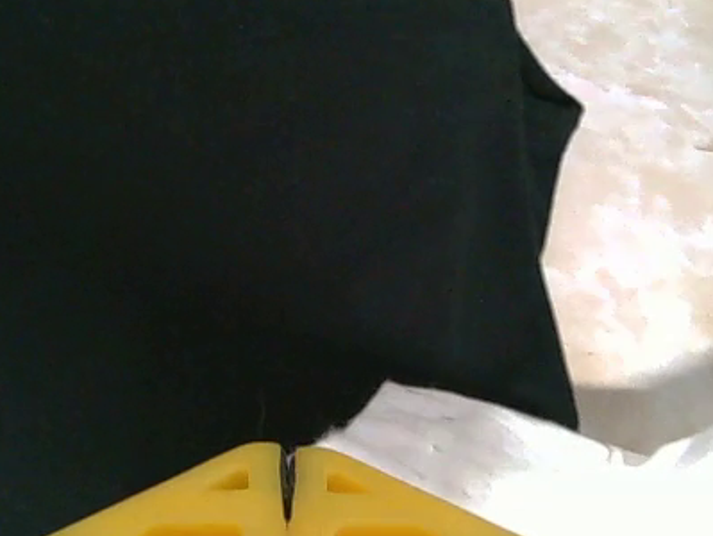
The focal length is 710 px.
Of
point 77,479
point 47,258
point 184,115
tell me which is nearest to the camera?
point 77,479

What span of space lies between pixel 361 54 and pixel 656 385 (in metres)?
0.201

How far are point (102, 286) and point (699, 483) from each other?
23.1 cm

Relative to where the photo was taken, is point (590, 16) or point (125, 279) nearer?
point (125, 279)

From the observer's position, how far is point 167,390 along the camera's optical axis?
22.4 cm

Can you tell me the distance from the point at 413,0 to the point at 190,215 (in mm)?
131

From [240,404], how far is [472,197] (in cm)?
12.5

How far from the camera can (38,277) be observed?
227 millimetres

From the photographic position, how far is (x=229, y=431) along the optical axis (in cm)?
22.6

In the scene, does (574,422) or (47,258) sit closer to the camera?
(47,258)

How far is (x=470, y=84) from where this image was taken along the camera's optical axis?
0.294 m

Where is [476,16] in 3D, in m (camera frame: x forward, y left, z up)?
(0.300, -0.051, 0.107)

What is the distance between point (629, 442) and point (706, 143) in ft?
0.578

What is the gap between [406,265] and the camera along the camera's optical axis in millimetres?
268

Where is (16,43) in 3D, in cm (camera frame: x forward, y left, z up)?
(23.9, 12.3, 8.1)

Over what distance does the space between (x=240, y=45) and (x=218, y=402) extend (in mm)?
136

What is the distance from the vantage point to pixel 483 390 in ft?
0.866

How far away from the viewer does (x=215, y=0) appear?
0.267 metres

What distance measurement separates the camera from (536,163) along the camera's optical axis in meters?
0.339

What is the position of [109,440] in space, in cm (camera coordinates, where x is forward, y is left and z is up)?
(21.3, 7.6, -5.3)

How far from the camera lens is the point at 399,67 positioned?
0.931 ft

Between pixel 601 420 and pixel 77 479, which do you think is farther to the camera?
pixel 601 420

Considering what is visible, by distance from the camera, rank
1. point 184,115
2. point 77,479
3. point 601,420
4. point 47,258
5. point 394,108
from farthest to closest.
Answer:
1. point 601,420
2. point 394,108
3. point 184,115
4. point 47,258
5. point 77,479
